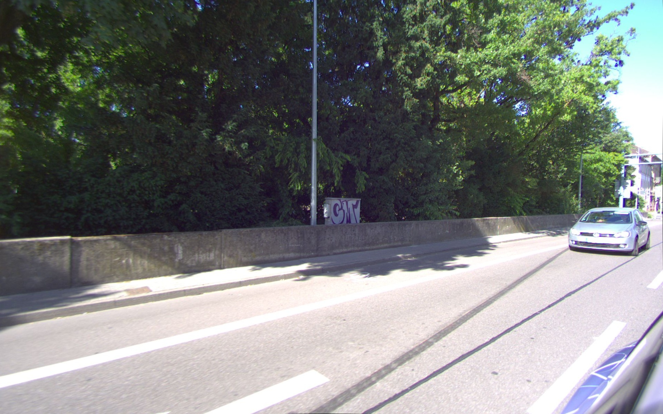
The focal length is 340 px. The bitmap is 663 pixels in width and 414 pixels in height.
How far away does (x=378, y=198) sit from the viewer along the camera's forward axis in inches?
476

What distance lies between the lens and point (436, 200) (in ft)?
44.9

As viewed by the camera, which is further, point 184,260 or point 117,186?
point 117,186

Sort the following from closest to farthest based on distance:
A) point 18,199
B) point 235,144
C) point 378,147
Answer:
1. point 18,199
2. point 235,144
3. point 378,147

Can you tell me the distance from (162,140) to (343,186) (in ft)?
19.4

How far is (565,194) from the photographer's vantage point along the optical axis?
25105 millimetres

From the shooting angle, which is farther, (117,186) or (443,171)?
(443,171)

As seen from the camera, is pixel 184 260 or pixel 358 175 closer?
pixel 184 260

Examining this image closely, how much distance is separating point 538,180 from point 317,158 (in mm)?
19654

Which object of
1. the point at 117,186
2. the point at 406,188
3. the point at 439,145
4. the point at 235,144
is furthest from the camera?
the point at 439,145

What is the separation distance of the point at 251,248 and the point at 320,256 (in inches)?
76.0

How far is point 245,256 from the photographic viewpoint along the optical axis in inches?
295

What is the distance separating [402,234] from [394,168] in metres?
2.17

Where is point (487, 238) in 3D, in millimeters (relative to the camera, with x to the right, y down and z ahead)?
(6416, 1382, 13676)

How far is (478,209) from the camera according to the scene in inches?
640

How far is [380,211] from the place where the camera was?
39.5 ft

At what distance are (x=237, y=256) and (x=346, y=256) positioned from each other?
9.28 feet

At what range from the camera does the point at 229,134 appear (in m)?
8.17

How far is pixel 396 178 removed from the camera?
12249 millimetres

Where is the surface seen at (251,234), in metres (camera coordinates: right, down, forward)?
(-1.66, 0.66, 7.58)

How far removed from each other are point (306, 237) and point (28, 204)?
5548mm

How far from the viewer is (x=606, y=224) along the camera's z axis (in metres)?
11.0

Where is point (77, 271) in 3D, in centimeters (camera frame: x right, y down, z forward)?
(-407, 107, 559)
